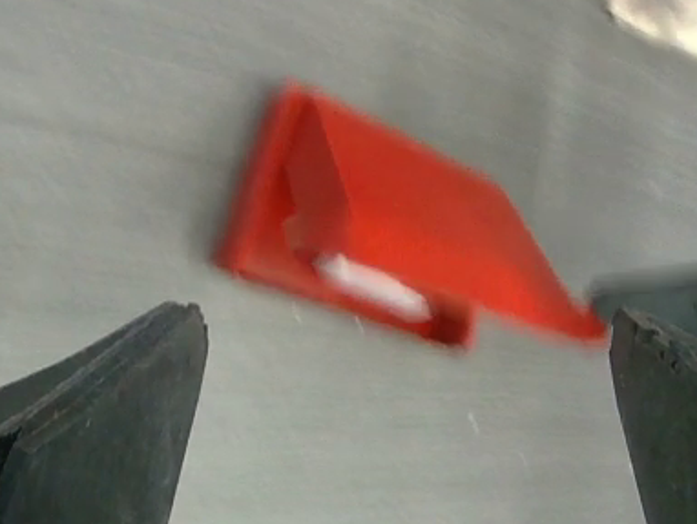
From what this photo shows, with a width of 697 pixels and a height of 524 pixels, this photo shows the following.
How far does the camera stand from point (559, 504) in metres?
0.424

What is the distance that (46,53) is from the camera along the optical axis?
26.2 centimetres

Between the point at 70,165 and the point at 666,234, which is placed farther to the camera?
the point at 666,234

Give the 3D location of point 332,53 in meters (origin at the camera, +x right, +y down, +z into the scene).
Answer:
(-0.007, -0.094, 0.325)

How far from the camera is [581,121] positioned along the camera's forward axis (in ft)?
1.373

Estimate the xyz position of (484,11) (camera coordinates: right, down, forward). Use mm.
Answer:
(73, -134, 373)

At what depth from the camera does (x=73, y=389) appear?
0.337 ft

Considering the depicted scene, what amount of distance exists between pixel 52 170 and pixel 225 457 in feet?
0.437

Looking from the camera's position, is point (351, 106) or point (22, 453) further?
point (351, 106)

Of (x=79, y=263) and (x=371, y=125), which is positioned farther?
(x=371, y=125)

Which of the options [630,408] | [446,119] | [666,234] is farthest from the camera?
[666,234]

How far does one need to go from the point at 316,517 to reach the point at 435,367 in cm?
9.2

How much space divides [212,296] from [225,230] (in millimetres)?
27

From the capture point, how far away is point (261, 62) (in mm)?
306

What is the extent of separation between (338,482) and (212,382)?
0.268ft

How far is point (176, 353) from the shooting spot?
5.32 inches

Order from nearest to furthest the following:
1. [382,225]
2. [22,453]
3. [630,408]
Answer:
[22,453] < [630,408] < [382,225]

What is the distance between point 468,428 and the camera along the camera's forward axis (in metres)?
0.382

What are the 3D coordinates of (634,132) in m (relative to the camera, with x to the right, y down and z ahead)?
(0.186, -0.084, 0.447)

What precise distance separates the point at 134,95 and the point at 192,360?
16.5 cm

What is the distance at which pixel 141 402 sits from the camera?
0.120 meters

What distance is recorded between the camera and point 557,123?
0.407 m

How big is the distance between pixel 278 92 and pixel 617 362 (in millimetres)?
211
